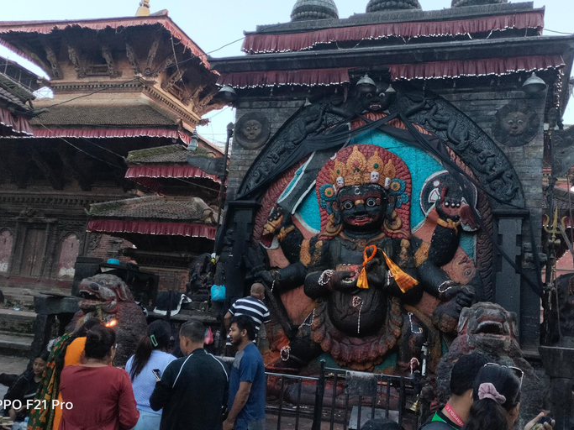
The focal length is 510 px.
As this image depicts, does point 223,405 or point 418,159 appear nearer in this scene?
point 223,405

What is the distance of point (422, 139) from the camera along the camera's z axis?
29.3 feet

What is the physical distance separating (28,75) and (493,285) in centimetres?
2591

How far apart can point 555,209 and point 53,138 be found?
49.0 feet

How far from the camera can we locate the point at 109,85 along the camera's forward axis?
19564 mm

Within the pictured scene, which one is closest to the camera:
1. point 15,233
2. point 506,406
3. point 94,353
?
point 506,406

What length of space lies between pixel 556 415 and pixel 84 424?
15.2ft

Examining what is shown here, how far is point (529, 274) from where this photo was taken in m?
8.06

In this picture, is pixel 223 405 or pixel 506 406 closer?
pixel 506 406

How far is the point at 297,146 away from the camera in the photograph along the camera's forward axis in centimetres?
999

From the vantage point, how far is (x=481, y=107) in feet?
29.5

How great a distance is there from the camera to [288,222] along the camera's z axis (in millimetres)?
9750

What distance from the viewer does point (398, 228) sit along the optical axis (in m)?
8.87

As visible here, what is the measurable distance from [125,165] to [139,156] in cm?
319

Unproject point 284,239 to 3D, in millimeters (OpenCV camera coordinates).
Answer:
(-46, 465, 9642)

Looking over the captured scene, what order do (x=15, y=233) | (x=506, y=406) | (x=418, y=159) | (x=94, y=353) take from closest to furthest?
(x=506, y=406) → (x=94, y=353) → (x=418, y=159) → (x=15, y=233)

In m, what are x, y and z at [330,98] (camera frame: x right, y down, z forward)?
(0.86, -2.28, 10.07)

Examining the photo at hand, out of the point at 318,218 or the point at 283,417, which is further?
the point at 318,218

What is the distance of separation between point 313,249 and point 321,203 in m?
0.87

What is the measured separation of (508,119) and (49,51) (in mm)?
18123

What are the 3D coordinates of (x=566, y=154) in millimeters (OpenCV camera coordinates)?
(4751, -1023, 8700)

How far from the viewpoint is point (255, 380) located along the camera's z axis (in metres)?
4.63

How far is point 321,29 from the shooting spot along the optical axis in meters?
10.6
